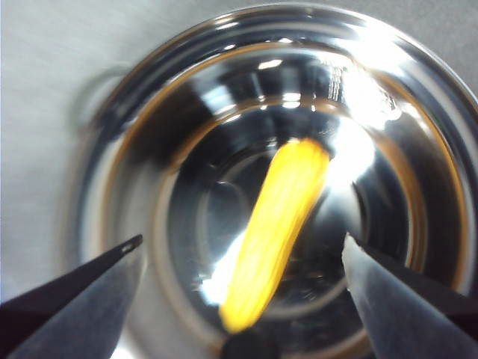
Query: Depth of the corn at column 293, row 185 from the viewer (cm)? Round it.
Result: Approximately 24 centimeters.
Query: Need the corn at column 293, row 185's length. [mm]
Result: Approximately 145 millimeters.
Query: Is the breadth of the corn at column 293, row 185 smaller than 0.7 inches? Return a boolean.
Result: False
